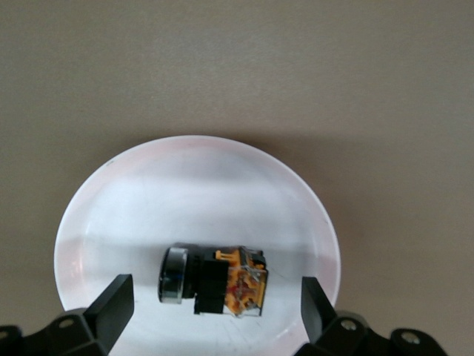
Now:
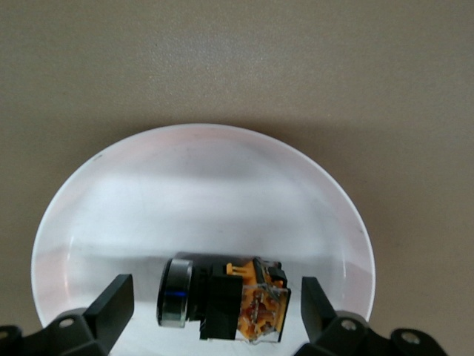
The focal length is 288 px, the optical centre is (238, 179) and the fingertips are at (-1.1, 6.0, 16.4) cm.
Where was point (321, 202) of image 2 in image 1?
[296, 200]
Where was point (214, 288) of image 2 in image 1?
[206, 271]
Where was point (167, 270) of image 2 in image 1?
[166, 256]
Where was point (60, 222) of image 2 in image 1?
[77, 218]
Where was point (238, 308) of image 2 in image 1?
[224, 286]
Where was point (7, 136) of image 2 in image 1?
[34, 146]
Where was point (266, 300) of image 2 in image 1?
[249, 279]
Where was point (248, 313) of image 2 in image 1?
[233, 291]
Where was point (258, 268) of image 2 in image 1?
[243, 255]
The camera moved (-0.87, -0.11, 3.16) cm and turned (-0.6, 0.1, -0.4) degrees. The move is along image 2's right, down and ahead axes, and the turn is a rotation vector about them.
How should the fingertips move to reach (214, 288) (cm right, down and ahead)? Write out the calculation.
Match in image 1: (206, 271)
Lens distortion: small
With the camera's turn undone = (206, 271) rotated by (0.6, -0.1, 0.4) degrees = (205, 267)
Parallax in y = 267 - 288 = -21 px
Pixels from centre = 267 - 179 = 88 px
Depth = (focal length * move down - pixels from centre * move ahead) / parallax = (288 * (-0.11) - 88 * 3.16) / (-21) = (-31.68 - 278.08) / (-21) = -309.76 / (-21) = 14.8 cm
Right of the camera = (x - centre x) * depth / focal length = (214 - 238) * 14.8 / 288 = -1.2 cm
Down from the camera = (y - centre y) * depth / focal length = (288 - 179) * 14.8 / 288 = 5.6 cm
Offset = (right, down, depth) - fingertips = (-1.2, 5.6, 14.8) - (-1.1, 6.0, 16.4) = (-0.1, -0.4, -1.6) cm
Would the fingertips close on that exact spot? yes
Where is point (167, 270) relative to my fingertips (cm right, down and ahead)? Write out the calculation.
Match in image 1: (166, 256)
Lens distortion: small
With the camera's turn undone = (166, 256) rotated by (0.6, -0.1, 0.4) degrees = (165, 252)
Parallax in y = 252 - 270 = -18 px
Pixels from centre = 252 - 179 = 73 px
Depth = (focal length * move down - pixels from centre * move ahead) / parallax = (288 * (-0.11) - 73 * 3.16) / (-18) = (-31.68 - 230.68) / (-18) = -262.36 / (-18) = 14.6 cm
Right of the camera = (x - centre x) * depth / focal length = (167 - 238) * 14.6 / 288 = -3.6 cm
Down from the camera = (y - centre y) * depth / focal length = (270 - 179) * 14.6 / 288 = 4.6 cm
Offset = (right, down, depth) - fingertips = (-3.6, 4.6, 14.6) - (-1.1, 6.0, 16.4) = (-2.5, -1.4, -1.8) cm
Would the fingertips close on that exact spot? maybe
